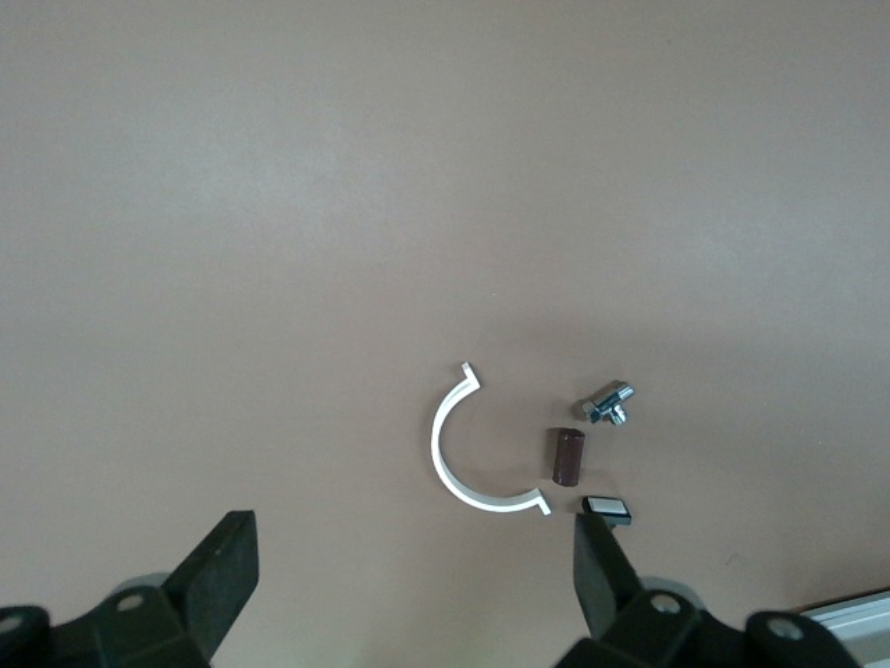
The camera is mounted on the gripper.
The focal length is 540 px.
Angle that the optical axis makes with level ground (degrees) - 81 deg
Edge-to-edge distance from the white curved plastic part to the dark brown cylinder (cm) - 2.2cm
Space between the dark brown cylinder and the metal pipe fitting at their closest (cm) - 1.6cm
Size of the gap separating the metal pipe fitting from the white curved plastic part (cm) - 9.4cm
